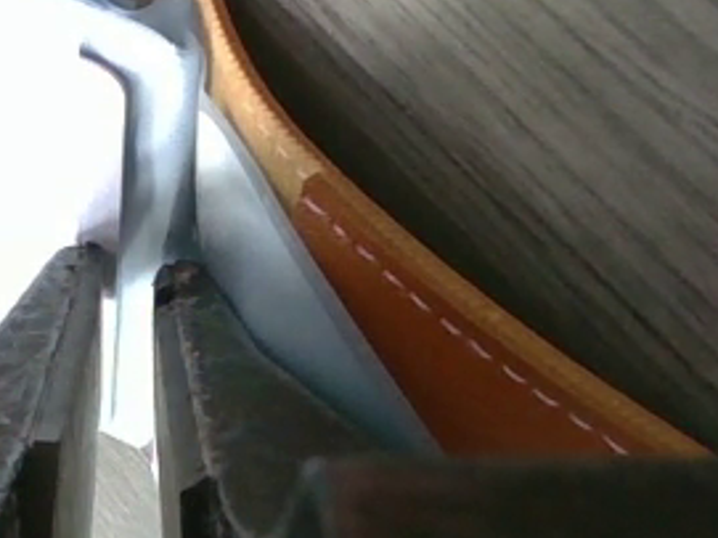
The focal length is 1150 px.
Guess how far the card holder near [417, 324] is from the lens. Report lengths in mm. 104 millimeters
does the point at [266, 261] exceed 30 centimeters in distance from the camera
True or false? False
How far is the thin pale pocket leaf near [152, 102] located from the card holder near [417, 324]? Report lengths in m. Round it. 0.03 meters
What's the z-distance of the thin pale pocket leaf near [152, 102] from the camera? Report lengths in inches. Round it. 4 inches
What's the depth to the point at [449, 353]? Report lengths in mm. 103 millimeters
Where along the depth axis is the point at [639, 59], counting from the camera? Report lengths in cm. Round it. 8 centimeters
